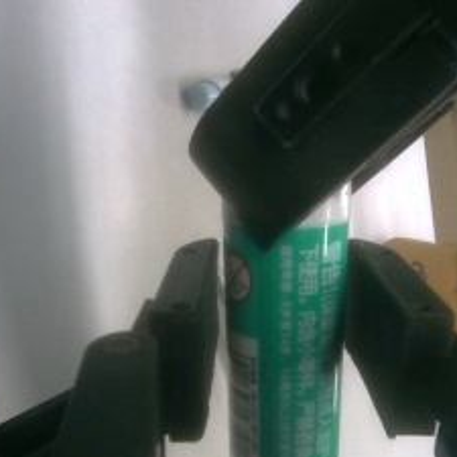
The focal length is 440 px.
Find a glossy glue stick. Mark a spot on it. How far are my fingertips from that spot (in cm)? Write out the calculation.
Where the fingertips would meet: pixel (275, 269), depth ≈ 11.2 cm
Glossy glue stick: pixel (285, 279), depth ≈ 7.6 cm
Forward = object depth − fingertip depth = 7.6 − 11.2 = -3.6 cm
Right of the fingertips ≈ -0.1 cm
Down from the fingertips ≈ 0.0 cm
Distance = √(forward² + right² + down²) = √((-3.6)² + (-0.1)² + 0.0²) = 3.6 cm
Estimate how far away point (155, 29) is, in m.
0.162
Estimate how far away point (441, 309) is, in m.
0.069
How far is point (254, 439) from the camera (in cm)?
8.5
